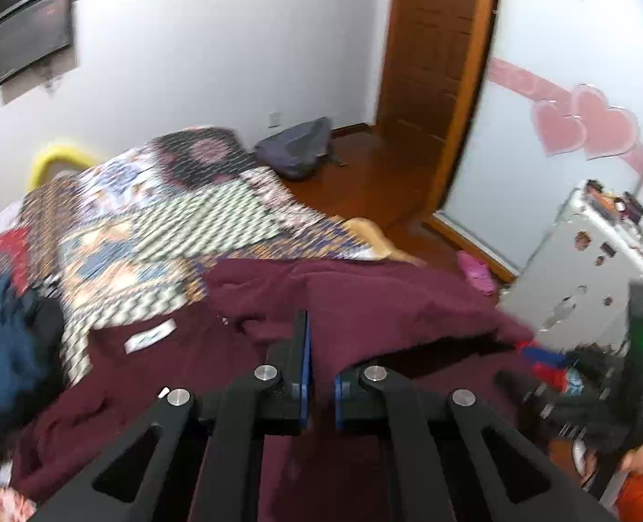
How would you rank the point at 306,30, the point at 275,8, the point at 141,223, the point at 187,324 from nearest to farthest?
the point at 187,324 → the point at 141,223 → the point at 275,8 → the point at 306,30

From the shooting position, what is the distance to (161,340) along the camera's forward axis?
0.951 feet

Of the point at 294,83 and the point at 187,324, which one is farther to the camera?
the point at 294,83

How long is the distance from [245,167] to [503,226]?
1031 mm

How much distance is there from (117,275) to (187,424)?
37.1cm

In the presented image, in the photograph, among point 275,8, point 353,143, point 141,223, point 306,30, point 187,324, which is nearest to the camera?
point 187,324

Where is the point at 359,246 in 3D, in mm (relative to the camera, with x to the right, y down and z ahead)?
(57, -22, 419)

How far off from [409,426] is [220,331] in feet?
0.969

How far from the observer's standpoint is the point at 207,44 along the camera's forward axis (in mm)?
977

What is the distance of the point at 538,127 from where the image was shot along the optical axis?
2.296ft

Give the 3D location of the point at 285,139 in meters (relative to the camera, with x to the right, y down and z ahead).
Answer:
(-0.193, -0.652, 1.411)

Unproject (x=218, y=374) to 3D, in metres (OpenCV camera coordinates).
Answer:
(-0.112, 0.124, 0.277)

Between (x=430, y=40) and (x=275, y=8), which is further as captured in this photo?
(x=430, y=40)

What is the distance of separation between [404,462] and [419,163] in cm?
200.8

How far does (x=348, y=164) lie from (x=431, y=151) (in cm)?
59.7

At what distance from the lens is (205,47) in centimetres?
97.6

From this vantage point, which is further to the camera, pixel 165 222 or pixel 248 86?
pixel 248 86

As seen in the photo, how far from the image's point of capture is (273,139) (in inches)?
55.67

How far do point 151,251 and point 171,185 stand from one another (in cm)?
20.6

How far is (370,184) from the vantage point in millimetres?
1555

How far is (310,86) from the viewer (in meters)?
1.544

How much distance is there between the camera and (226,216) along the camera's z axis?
20.28 inches

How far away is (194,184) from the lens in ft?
1.820
